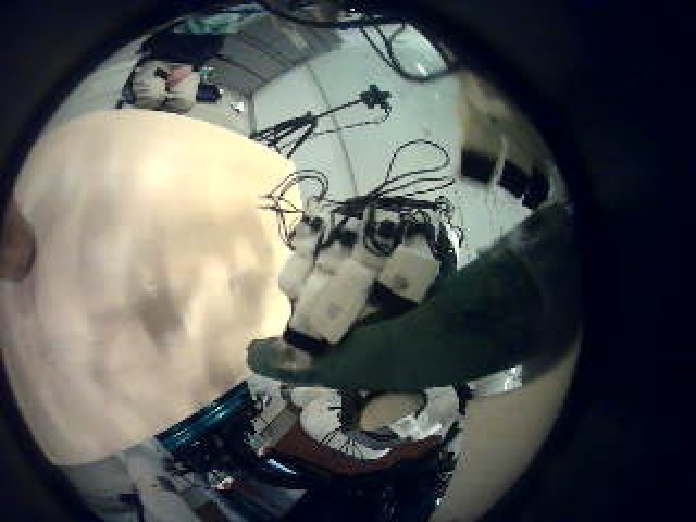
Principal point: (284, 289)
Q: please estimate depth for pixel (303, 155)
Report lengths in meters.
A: 0.947 m.
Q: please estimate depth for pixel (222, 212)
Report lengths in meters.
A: 0.393 m.
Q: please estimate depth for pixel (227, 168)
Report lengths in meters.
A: 0.395 m.
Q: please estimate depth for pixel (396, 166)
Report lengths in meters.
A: 0.657 m.
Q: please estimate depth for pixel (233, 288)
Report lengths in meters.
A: 0.423 m.
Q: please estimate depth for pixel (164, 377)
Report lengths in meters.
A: 0.255 m.
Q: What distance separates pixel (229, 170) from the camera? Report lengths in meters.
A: 0.402 m.
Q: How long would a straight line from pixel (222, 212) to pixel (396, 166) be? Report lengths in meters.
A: 0.964 m.
